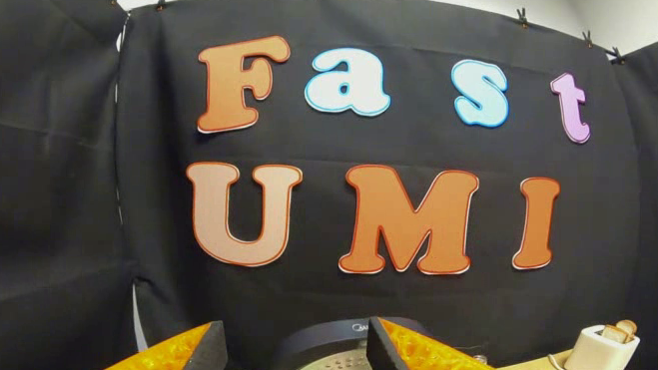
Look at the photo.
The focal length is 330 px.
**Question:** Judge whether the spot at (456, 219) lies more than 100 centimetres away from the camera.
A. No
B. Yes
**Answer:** A.

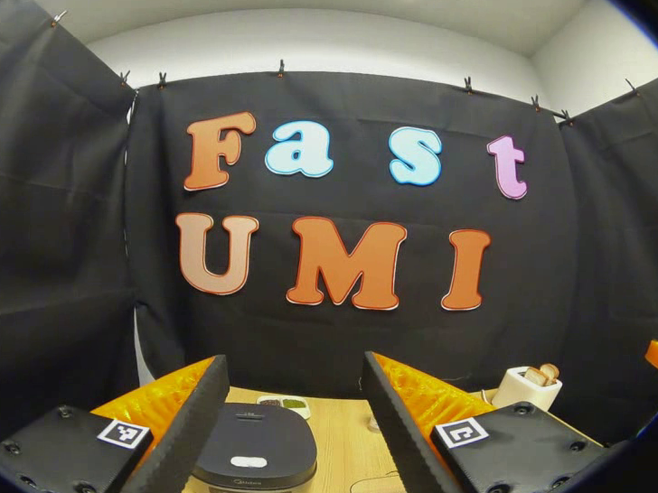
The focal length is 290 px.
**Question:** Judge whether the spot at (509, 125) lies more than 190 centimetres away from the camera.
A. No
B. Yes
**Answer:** A.

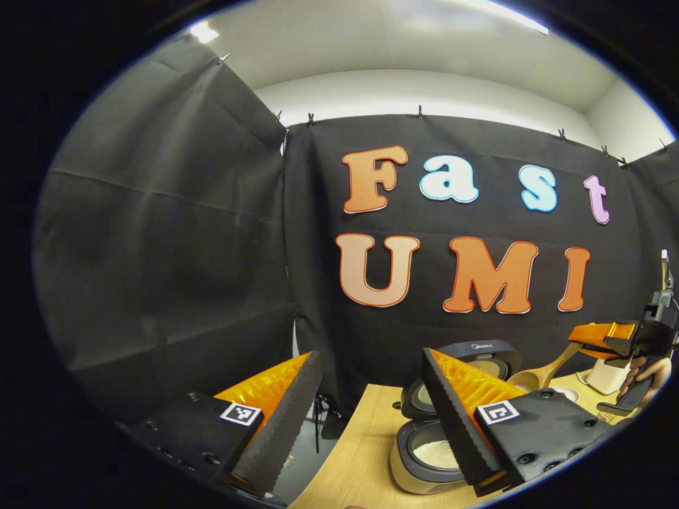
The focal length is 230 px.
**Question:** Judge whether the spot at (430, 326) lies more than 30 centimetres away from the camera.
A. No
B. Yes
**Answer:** B.

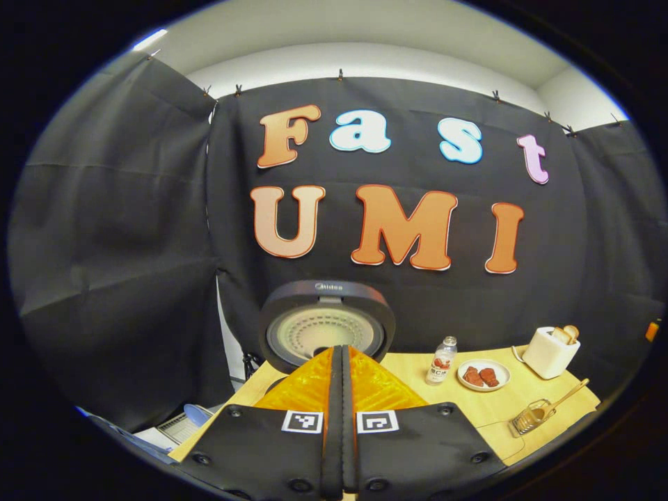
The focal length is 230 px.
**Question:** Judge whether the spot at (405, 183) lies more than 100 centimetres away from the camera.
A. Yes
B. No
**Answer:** B.

